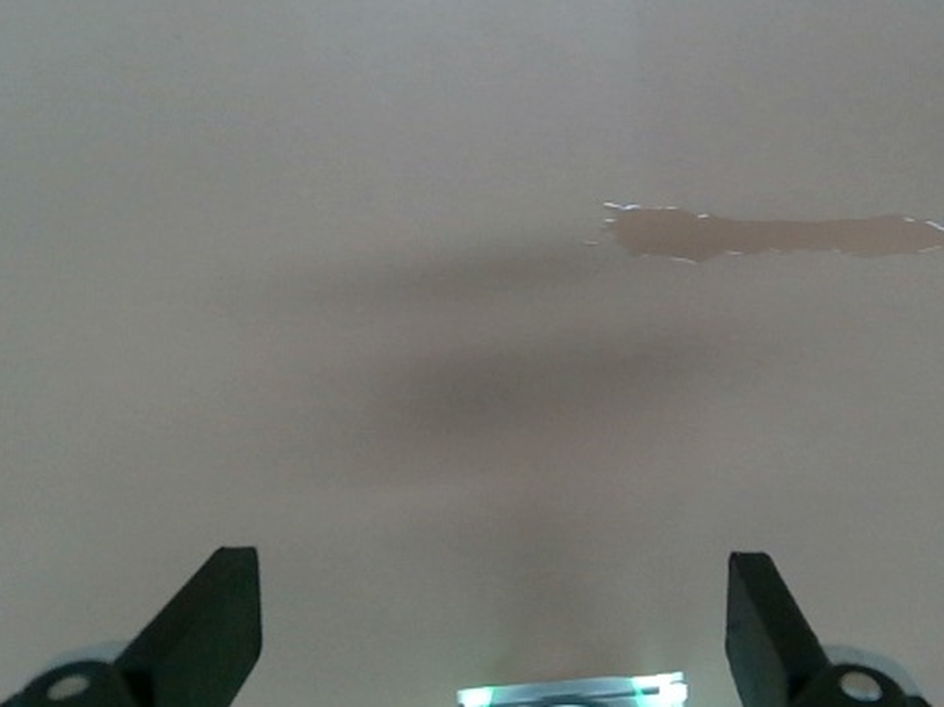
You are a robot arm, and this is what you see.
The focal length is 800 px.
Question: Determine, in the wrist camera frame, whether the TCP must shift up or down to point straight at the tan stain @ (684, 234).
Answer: up

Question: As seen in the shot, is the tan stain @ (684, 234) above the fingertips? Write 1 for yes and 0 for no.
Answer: 1

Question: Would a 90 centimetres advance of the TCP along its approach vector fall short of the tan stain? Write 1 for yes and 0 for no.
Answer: 0

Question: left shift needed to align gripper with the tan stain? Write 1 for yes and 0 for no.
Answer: 0

